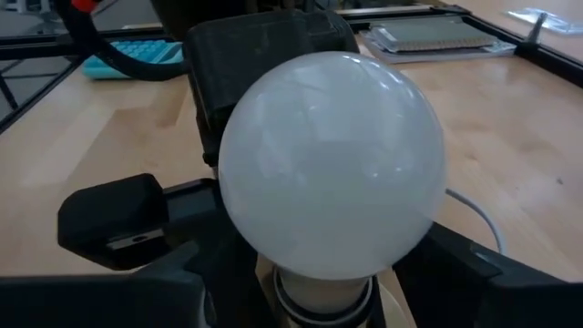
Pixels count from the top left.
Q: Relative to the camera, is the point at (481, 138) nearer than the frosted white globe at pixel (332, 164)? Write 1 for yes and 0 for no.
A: 0
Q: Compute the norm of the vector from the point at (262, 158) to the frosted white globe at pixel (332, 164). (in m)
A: That's roughly 0.015 m.
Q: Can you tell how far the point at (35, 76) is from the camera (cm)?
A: 50.6 cm, roughly.
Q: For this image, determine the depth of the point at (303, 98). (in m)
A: 0.066 m.
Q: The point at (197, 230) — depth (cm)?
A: Around 12.7 cm.
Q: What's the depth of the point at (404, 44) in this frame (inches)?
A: Approximately 18.8 in.
